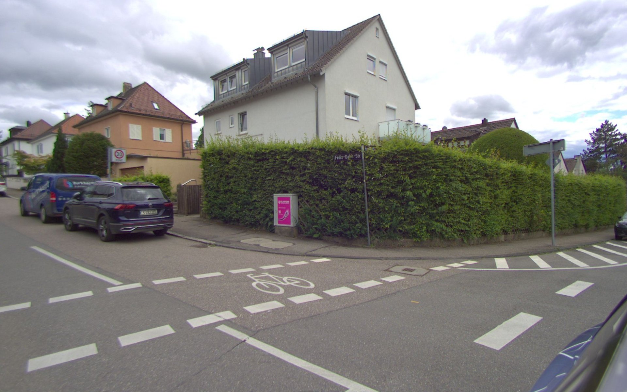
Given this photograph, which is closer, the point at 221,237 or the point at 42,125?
the point at 221,237

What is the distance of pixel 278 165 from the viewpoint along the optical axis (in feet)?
33.6

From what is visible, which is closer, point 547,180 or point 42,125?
point 547,180

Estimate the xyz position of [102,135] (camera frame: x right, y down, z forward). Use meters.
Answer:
(-18.36, -4.90, 28.82)

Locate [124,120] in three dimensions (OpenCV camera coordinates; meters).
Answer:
(-18.09, -6.74, 31.66)

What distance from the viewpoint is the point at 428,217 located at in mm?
9763

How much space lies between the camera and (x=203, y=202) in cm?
1269

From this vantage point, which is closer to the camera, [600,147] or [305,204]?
[305,204]

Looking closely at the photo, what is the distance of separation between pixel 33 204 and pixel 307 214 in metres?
11.9

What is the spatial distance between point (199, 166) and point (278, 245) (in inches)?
224

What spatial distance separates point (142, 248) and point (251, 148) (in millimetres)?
4391

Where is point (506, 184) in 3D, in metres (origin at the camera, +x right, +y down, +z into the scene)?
(7.47, -0.29, 12.32)

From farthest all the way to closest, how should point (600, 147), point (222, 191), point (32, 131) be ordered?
point (600, 147), point (32, 131), point (222, 191)

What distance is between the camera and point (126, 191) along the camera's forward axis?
925 cm

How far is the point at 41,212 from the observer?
1264 centimetres

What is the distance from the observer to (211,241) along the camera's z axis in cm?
930

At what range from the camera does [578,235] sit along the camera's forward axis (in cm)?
1566

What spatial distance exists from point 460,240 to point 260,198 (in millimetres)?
6654

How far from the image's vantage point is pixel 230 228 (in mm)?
11329

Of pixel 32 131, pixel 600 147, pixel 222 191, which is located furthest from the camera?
pixel 600 147

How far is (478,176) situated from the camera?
1107 centimetres

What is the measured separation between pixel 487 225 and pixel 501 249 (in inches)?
59.2

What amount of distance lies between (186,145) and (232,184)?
27156mm
